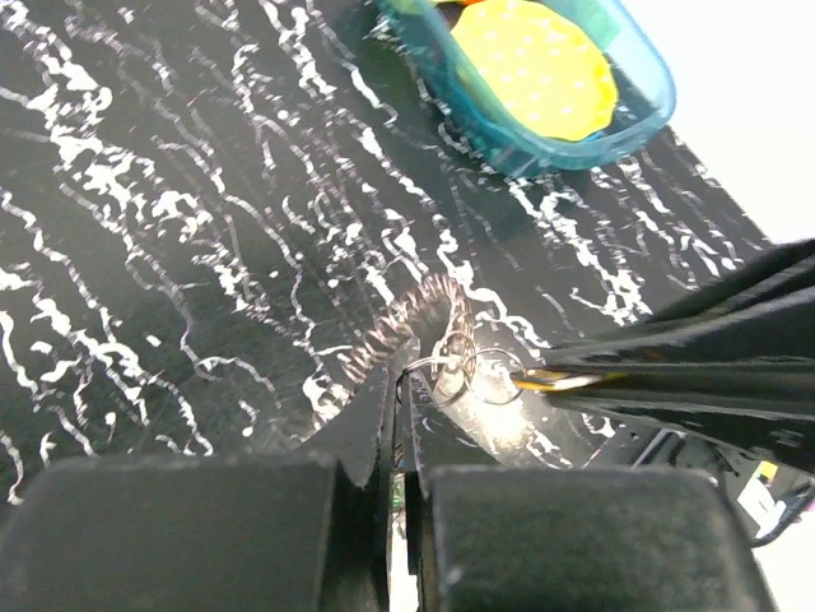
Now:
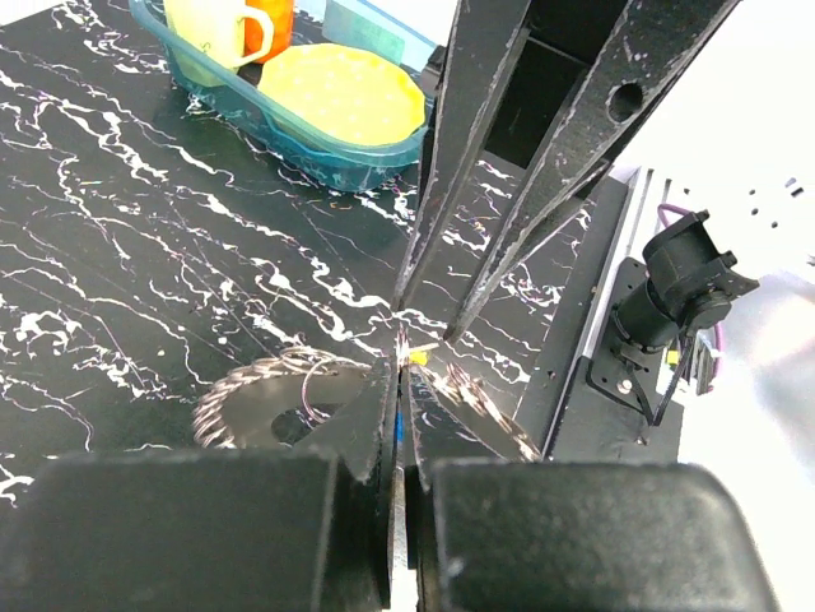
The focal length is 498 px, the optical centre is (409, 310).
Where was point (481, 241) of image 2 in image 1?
[615, 273]
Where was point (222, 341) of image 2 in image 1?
[332, 283]
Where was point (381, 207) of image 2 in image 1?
[528, 199]
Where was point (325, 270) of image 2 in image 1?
[452, 247]
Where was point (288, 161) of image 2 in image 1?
[453, 119]
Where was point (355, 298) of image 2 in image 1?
[472, 287]
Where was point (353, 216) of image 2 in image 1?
[497, 199]
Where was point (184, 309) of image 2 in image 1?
[306, 238]
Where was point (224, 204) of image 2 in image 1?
[379, 142]
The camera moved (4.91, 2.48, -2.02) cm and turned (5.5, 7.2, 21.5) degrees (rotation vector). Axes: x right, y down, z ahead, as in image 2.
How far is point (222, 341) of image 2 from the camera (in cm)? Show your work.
Same point in image 1: (332, 283)
Lens distortion: small
With the camera's turn undone = (332, 283) rotated by (-5.5, -7.2, -21.5) degrees = (272, 373)
Shift in x = 272 - 222 = 50 px
Pixels from centre = 272 - 409 = -137 px
Depth = (focal length · move right - pixels from centre · move ahead) / shift = (498 · 4.91 - (-137) · (-2.02)) / 50 = (2445.18 - 276.74) / 50 = 2168.44 / 50 = 43.4 cm
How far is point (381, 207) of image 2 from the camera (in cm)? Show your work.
Same point in image 1: (528, 199)
Lens distortion: small
With the camera's turn undone = (528, 199) rotated by (-5.5, -7.2, -21.5) degrees = (425, 226)
Shift in x = 425 - 381 = 44 px
Pixels from centre = 425 - 409 = 16 px
Depth = (focal length · move right - pixels from centre · move ahead) / shift = (498 · 4.91 - 16 · (-2.02)) / 44 = (2445.18 - (-32.32)) / 44 = 2477.5 / 44 = 56.3 cm
